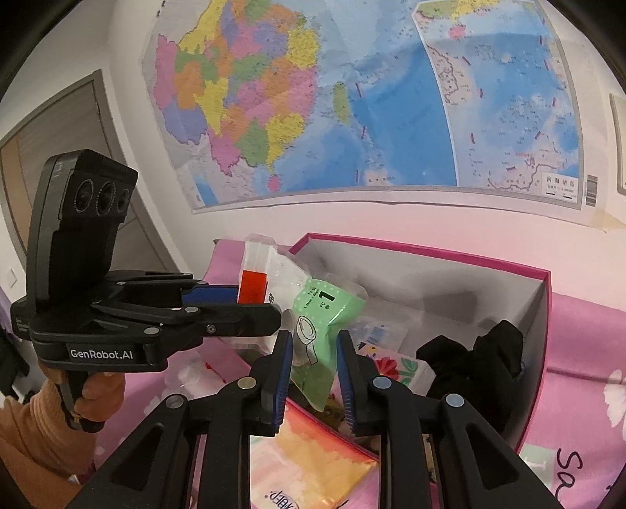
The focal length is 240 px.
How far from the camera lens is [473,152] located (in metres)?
0.157

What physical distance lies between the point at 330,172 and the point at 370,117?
9.4 cm

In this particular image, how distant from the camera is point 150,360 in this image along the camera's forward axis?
0.249 feet

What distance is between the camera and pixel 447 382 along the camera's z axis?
0.135 metres

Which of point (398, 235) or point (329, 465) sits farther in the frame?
point (398, 235)

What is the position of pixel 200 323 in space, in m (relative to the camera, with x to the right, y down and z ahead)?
(-0.054, 0.023, 0.103)

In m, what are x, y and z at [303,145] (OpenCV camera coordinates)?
(-0.014, -0.165, 0.277)

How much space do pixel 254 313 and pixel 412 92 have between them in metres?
0.221

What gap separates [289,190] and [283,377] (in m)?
0.316

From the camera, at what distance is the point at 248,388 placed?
2.81 inches

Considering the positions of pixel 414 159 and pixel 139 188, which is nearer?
pixel 414 159

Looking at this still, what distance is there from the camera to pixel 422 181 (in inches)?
8.29

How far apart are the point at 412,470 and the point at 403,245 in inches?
8.10

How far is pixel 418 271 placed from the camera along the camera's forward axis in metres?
0.228

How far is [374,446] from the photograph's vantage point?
133mm

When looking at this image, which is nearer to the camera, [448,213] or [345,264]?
[448,213]

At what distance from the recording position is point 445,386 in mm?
133

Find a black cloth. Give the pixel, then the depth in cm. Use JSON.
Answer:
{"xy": [481, 364], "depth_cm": 12.7}

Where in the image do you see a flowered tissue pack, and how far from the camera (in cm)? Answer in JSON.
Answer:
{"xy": [395, 366], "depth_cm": 14.1}
